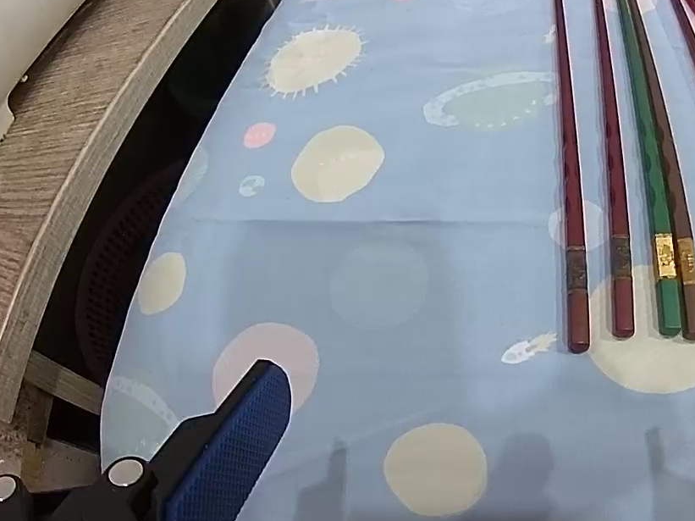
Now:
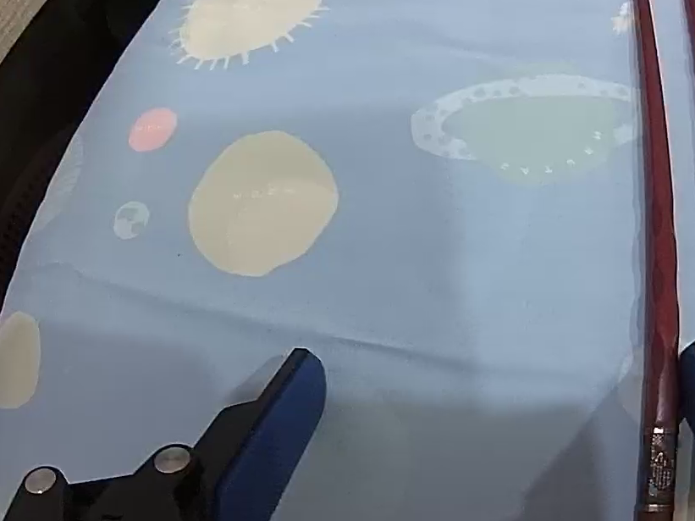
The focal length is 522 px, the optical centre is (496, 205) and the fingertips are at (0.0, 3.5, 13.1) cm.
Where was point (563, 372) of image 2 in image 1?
[513, 222]
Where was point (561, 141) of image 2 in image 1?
[511, 108]
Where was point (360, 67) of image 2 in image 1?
[389, 85]
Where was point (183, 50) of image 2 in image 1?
[271, 88]
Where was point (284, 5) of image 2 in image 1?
[336, 55]
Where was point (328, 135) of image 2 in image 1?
[374, 123]
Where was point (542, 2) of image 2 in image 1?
[498, 32]
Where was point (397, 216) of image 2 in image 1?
[418, 158]
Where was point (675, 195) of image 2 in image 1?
[581, 126]
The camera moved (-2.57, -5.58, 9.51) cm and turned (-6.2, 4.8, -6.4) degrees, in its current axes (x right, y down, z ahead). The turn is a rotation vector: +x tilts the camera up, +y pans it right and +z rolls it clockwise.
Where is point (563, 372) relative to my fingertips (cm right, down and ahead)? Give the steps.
Match in image 1: (513, 222)
Lens distortion: small
With the camera's turn undone = (513, 222) rotated by (6.2, -4.8, 6.4) degrees = (470, 165)
Disparity in y = 165 - 372 = -207 px
Pixels from centre = 165 - 205 = -40 px
Depth = (focal length * move down - pixels from centre * move ahead) / disparity = (522 * (-5.58) - (-40) * 9.51) / (-207) = (-2912.76 - (-380.4)) / (-207) = -2532.36 / (-207) = 12.2 cm
Right of the camera ≈ 1.6 cm
Down from the camera ≈ 4.1 cm
Offset = (right, down, depth) - fingertips = (1.6, 4.1, 12.2) - (0.0, 3.5, 13.1) = (1.6, 0.6, -0.9) cm
Is that point where the fingertips would close? yes
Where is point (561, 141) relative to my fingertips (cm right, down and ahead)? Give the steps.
Match in image 1: (511, 108)
Lens distortion: small
With the camera's turn undone = (511, 108) rotated by (6.2, -4.8, 6.4) degrees = (481, 48)
Disparity in y = 48 - 141 = -93 px
Pixels from centre = 48 - 205 = -157 px
Depth = (focal length * move down - pixels from centre * move ahead) / disparity = (522 * (-5.58) - (-157) * 9.51) / (-93) = (-2912.76 - (-1493.07)) / (-93) = -1419.69 / (-93) = 15.3 cm
Right of the camera = (x - centre x) * depth / focal length = (561 - 496) * 15.3 / 522 = 1.9 cm
Down from the camera = (y - centre y) * depth / focal length = (141 - 205) * 15.3 / 522 = -1.9 cm
Offset = (right, down, depth) - fingertips = (1.9, -1.9, 15.3) - (0.0, 3.5, 13.1) = (1.9, -5.4, 2.2) cm
Is that point where the fingertips would close? no
